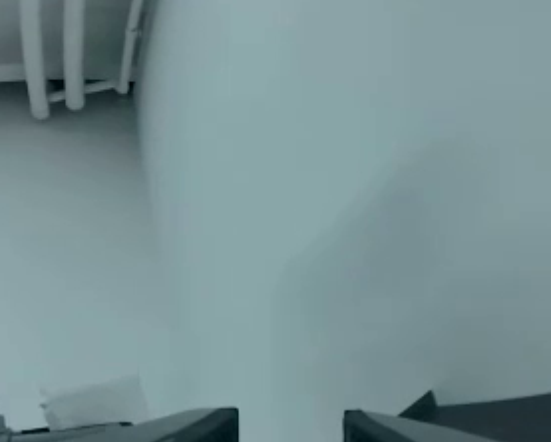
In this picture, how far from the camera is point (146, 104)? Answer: Estimated at 1.241 meters.
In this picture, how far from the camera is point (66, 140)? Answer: Estimated at 1.319 meters.
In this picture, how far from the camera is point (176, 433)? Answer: Estimated at 0.078 meters.
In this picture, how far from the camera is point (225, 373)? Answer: Estimated at 0.640 meters.
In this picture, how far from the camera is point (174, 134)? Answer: Estimated at 0.845 meters.
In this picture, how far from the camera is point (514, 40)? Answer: Estimated at 0.152 meters.
